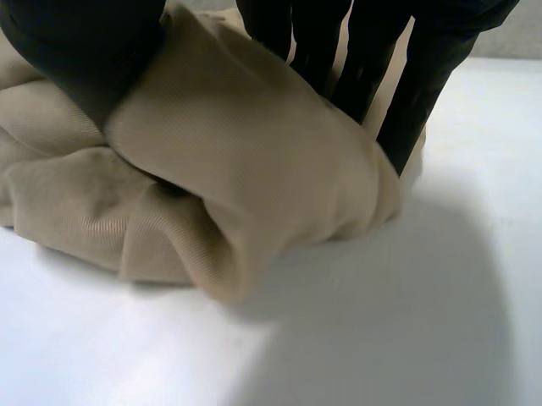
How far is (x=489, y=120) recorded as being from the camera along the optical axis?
23.6 centimetres

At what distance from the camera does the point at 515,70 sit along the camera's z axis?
0.414m

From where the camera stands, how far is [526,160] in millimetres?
182

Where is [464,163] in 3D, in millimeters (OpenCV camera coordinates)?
(107, -20, 181)

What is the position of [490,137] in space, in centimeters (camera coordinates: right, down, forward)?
(14.0, -4.0, 20.9)

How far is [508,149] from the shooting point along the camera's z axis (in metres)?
0.194

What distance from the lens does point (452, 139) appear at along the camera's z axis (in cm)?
20.5

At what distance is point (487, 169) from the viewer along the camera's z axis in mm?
176

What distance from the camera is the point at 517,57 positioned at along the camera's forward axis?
527mm

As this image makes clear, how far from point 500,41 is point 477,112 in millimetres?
391

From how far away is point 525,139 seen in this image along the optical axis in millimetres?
205

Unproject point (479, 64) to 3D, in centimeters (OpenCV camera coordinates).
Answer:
(29.5, -18.9, 46.0)

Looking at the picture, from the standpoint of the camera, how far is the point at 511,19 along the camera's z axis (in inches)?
20.06
